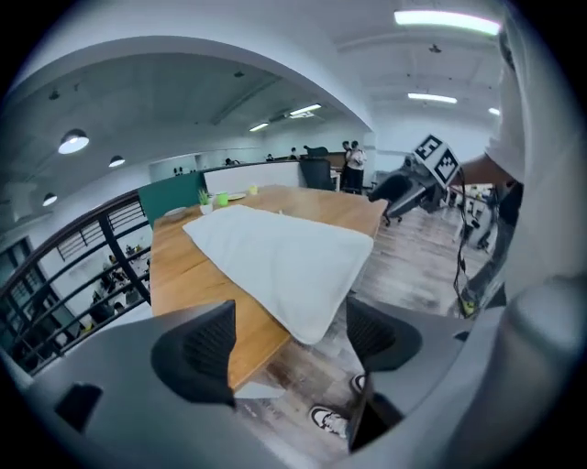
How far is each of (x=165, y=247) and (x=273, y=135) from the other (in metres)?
6.756

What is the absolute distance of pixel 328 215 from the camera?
515 millimetres

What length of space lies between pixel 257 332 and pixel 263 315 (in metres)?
0.029

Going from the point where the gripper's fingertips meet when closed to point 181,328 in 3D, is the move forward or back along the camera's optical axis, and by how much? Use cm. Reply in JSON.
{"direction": "back", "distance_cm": 6.9}

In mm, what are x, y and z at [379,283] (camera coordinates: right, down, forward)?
(779, 446, 1073)

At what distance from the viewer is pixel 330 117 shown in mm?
4097

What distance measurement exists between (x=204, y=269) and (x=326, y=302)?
269mm

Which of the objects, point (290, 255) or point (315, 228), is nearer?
point (290, 255)

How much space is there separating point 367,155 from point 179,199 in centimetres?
521.0

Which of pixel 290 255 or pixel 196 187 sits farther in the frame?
pixel 196 187

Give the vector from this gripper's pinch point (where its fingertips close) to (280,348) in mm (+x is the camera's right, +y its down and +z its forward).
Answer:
(-23, 97, 39)

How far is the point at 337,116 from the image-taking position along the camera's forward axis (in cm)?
395.5

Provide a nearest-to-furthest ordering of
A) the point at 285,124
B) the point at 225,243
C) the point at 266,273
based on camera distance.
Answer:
the point at 266,273
the point at 225,243
the point at 285,124

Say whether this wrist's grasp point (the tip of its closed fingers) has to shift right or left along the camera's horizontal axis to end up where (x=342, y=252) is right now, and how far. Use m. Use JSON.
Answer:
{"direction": "right", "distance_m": 0.112}

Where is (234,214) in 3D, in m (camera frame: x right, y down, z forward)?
(-0.251, -0.083, 0.574)

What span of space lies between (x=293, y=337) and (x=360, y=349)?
0.425ft

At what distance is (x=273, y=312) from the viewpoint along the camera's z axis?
0.628 feet

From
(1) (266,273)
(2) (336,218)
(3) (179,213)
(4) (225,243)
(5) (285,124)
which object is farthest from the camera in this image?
(5) (285,124)

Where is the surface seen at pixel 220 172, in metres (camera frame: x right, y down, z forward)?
(-0.525, -0.452, 0.903)

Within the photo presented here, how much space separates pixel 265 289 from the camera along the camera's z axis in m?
0.230

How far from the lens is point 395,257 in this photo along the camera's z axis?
131.8 centimetres

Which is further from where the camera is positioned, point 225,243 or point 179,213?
point 179,213

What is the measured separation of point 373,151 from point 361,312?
5377mm

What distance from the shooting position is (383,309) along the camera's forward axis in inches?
2.36

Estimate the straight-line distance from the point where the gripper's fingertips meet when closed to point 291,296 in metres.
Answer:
0.120

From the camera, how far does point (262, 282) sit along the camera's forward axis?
0.245m

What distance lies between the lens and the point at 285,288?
23.4 cm
